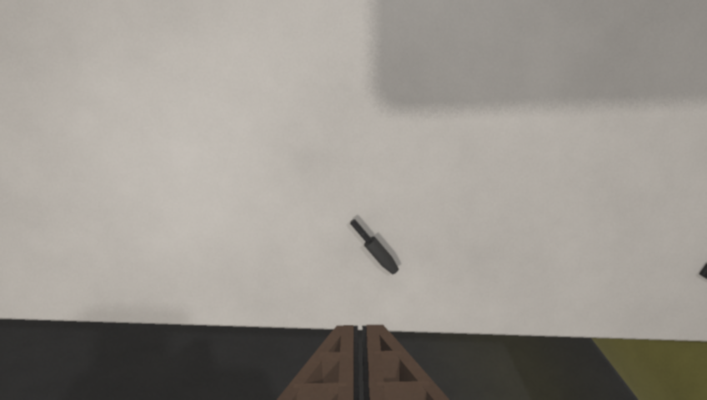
Query: how far away is point (33, 339) from the camera in this shot
Options: 50.7 cm | 97.8 cm | 26.3 cm
Result: 50.7 cm
Query: how far away is the plug at (376, 249) from the camera in this shot
Options: 24.7 cm | 35.6 cm
Result: 24.7 cm
Query: how far away is point (231, 177) from the camera in this shot
Options: 83.2 cm | 44.7 cm | 24.0 cm | 12.9 cm
Result: 24.0 cm
Query: how far away is point (618, 291) from the camera in this shot
Options: 8.2 cm | 18.0 cm | 26.6 cm | 12.2 cm
Result: 26.6 cm
Query: how far away is point (365, 13) from the camera in this shot
Options: 38.7 cm | 6.7 cm | 12.0 cm | 21.5 cm
Result: 21.5 cm
Query: how far away is point (512, 383) from the camera in this shot
Options: 79.1 cm | 48.3 cm | 129.6 cm | 212.3 cm
Result: 48.3 cm
Query: How far away from the viewer does point (280, 227) sit?
Options: 14.8 cm | 24.9 cm | 8.8 cm
Result: 24.9 cm
Query: From where this photo was taken, how far away is point (604, 211)?
Options: 51.5 cm | 25.0 cm
Result: 25.0 cm
